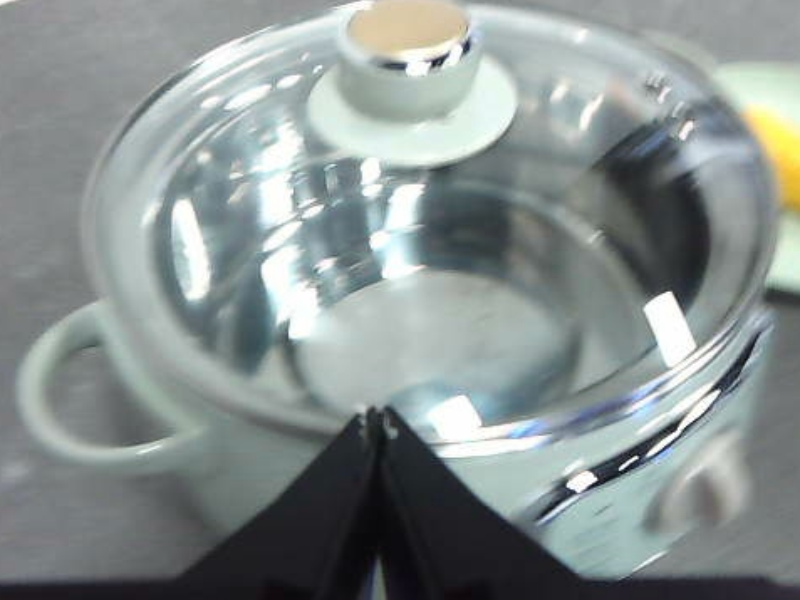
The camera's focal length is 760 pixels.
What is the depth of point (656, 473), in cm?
22.7
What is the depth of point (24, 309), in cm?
43.3
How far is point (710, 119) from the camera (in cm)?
28.6
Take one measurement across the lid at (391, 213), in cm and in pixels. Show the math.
Actual size ~ 23.6 cm
Edge pixels: (92, 184), (771, 252)
Apparent size = sqrt((771 - 92)**2 + (252 - 184)**2) = 682 px
